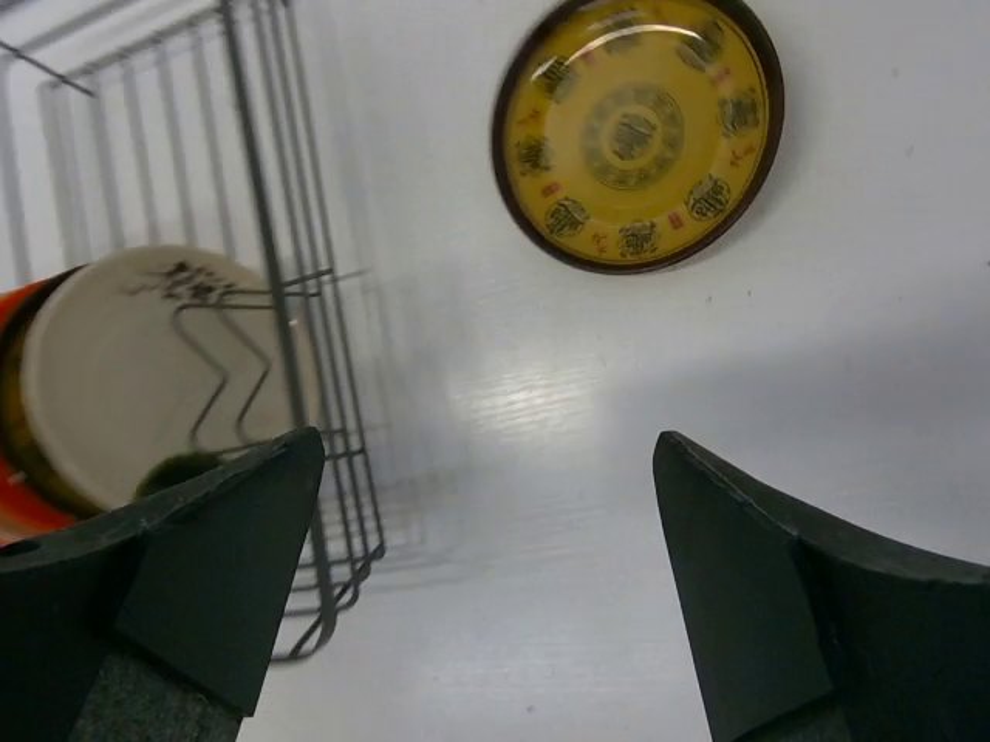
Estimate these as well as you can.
<question>Determine whether the dish rack at (177, 135) is within 60 cm of the end-effector fingertips.</question>
<answer>Yes.</answer>
<question>Along the tool's pointing axis, how far past the tip is the cream blotched plate at (118, 382) in cm? A rough figure will do.</question>
<answer>10 cm.</answer>
<question>Is the yellow patterned plate at (641, 107) less than 11 cm from the gripper's fingertips?</question>
<answer>No.</answer>
<question>right of the claw: the cream blotched plate at (118, 382)?</question>
<answer>No.</answer>
